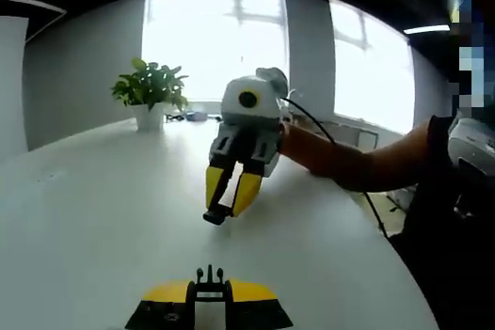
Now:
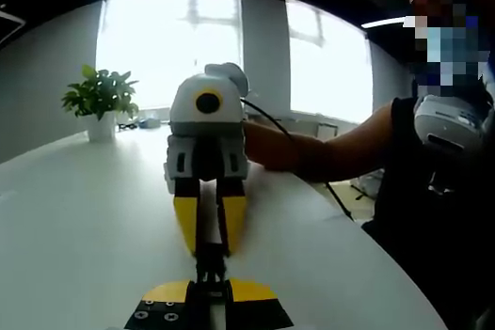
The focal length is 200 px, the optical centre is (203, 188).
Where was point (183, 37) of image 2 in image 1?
[230, 32]
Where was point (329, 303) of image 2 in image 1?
[351, 294]
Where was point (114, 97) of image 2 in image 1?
[164, 89]
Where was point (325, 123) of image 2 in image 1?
[366, 130]
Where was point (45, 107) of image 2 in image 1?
[89, 93]
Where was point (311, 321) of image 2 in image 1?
[336, 306]
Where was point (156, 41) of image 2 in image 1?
[202, 35]
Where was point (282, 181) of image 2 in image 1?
[321, 186]
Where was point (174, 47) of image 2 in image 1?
[220, 42]
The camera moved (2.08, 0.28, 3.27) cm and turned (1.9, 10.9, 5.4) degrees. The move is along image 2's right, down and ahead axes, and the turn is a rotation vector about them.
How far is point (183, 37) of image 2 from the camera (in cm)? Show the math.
Same point in image 1: (230, 32)
Lens distortion: too large to triangulate
Depth: about 174.8 cm
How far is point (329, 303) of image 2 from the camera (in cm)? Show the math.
Same point in image 1: (351, 294)
Lens distortion: too large to triangulate
Depth: about 9.9 cm
